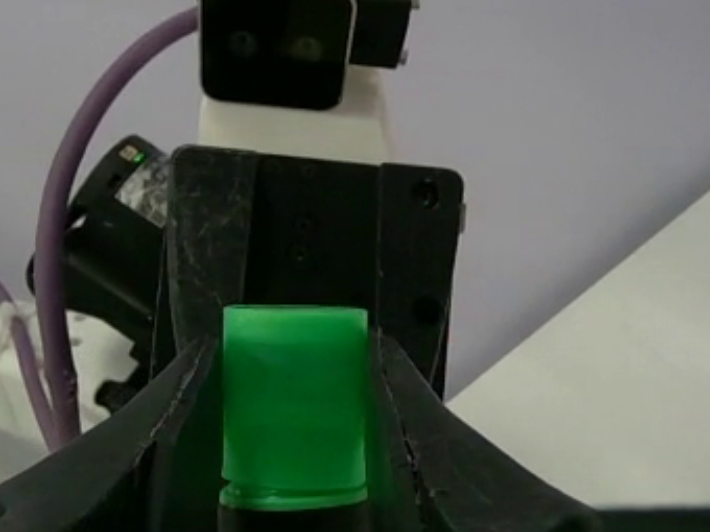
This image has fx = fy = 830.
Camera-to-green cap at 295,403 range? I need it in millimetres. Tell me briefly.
It's roughly 135 millimetres from the lens.

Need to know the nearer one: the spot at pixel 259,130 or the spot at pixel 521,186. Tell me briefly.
Looks like the spot at pixel 259,130.

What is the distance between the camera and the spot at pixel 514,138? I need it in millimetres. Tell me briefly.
724 millimetres or so.

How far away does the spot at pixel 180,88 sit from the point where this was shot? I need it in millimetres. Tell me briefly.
Somewhere near 659 millimetres.

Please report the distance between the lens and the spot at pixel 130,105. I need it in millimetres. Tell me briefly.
It's roughly 654 millimetres from the lens.

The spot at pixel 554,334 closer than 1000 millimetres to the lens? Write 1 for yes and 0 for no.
1

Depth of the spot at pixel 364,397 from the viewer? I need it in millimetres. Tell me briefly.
Depth: 135 millimetres.

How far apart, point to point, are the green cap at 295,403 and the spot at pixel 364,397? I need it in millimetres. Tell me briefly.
roughly 11 millimetres

